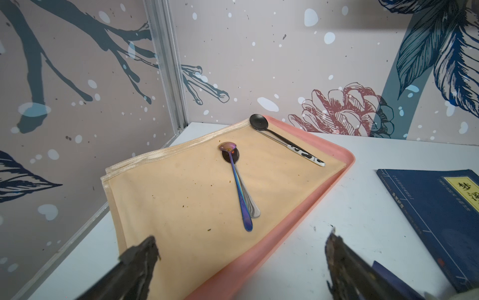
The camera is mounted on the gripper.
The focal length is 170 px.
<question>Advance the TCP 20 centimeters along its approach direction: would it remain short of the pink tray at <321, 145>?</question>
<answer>Yes</answer>
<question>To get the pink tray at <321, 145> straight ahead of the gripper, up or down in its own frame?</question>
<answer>down</answer>
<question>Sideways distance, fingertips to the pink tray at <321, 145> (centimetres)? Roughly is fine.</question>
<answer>right by 18</answer>
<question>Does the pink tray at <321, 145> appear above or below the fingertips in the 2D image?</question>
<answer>Above</answer>
